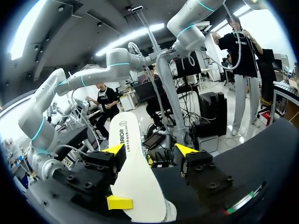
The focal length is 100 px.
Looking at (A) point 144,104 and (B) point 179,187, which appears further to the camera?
(A) point 144,104

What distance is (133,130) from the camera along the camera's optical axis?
18.9 centimetres

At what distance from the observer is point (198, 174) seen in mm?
56

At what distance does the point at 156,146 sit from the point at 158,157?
15.8cm

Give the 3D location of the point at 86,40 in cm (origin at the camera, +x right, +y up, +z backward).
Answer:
(-234.1, 252.9, -238.2)

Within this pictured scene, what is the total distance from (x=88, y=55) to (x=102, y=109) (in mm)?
3404

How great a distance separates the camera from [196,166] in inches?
2.63

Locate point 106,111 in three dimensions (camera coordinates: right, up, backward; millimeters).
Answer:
(-967, -38, -2040)

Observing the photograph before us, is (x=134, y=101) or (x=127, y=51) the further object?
(x=134, y=101)

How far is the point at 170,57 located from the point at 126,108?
364.4 centimetres

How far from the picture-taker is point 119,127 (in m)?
0.198

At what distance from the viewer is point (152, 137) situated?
1166mm

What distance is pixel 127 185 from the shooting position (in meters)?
0.123

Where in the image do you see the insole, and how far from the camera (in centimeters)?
[136,177], 13.0 centimeters

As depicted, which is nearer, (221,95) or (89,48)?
(221,95)

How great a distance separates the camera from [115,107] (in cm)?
207.1

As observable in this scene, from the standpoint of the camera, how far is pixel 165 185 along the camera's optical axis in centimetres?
21.6

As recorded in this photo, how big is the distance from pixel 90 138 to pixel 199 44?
6.520ft
